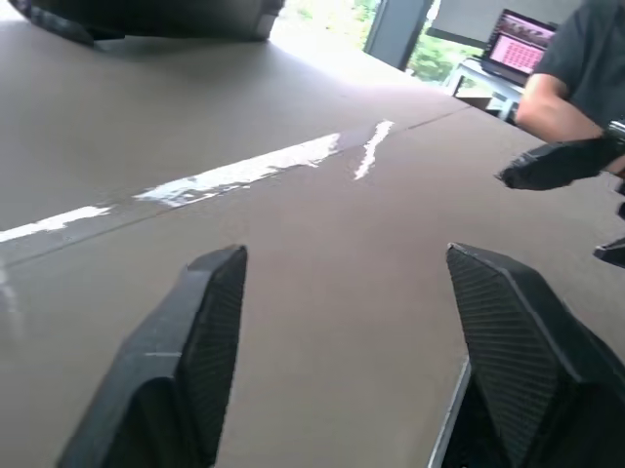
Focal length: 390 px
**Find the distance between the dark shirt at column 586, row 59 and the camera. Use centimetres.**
Its depth is about 79.2 cm.

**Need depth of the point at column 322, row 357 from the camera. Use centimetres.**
Close to 16.5 cm.

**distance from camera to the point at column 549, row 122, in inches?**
Approximately 31.3 in.

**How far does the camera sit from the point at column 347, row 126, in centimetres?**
Depth: 38.9 cm.

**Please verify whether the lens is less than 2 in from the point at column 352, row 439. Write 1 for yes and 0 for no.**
0

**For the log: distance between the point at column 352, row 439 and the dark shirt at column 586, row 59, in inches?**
Around 38.0 in.

